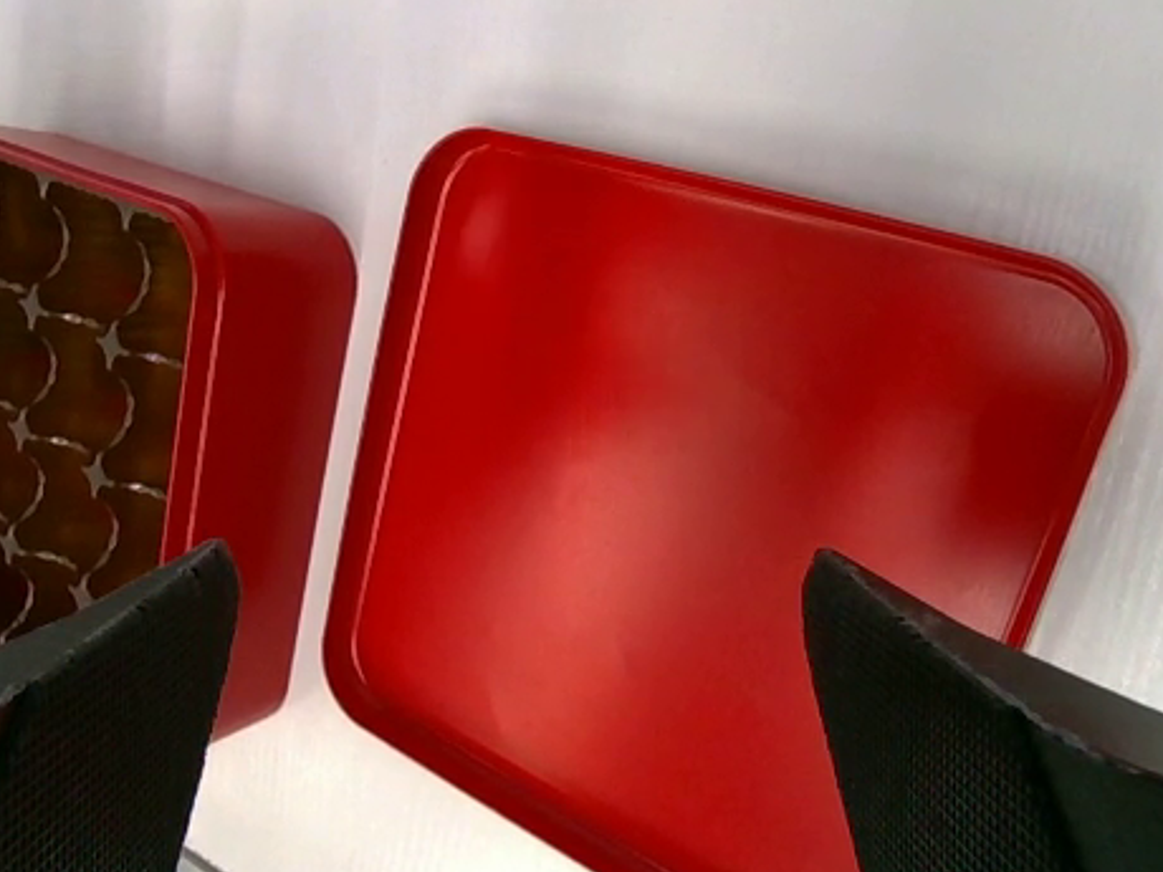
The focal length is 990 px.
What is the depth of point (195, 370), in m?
0.27
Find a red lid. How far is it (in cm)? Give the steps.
Pixel: (663, 385)
Opposite edges: (554, 843), (800, 201)
Apparent size = sqrt((800 - 554)^2 + (843 - 201)^2) = 688 px
Real size: about 18.8 cm
Distance from the camera = focal length * real size / apparent size = 990 * 18.8 / 688 = 27.1 cm
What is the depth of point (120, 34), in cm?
35.3
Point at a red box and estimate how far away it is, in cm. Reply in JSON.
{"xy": [107, 334], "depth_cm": 30.2}
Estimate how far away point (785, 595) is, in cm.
24.4
